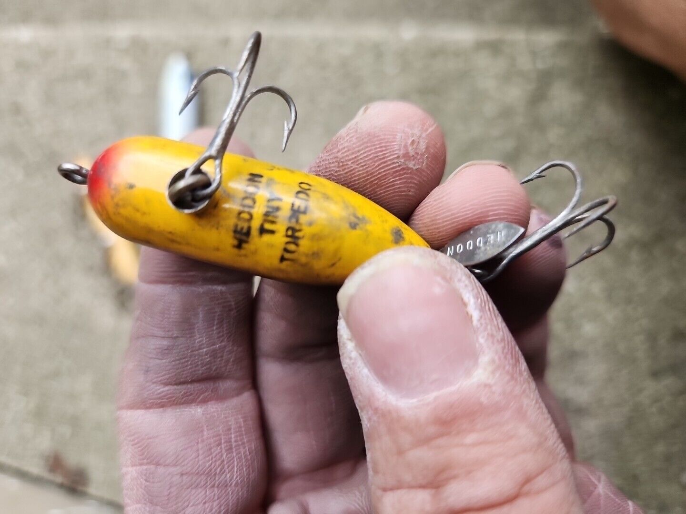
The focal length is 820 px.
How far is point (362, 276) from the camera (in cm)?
10.3
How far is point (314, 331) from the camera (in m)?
0.142
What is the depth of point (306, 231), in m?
0.106
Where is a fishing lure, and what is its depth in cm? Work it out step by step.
Location: (280, 205)
Edge pixels: (58, 168), (606, 246)
Size in pixels = sqrt((606 - 58)^2 + (246 - 168)^2) = 554 px
True size ≈ 7.2 cm
Depth = focal length * true size / size in pixels = 820 * 7.2 / 554 = 10.7 cm
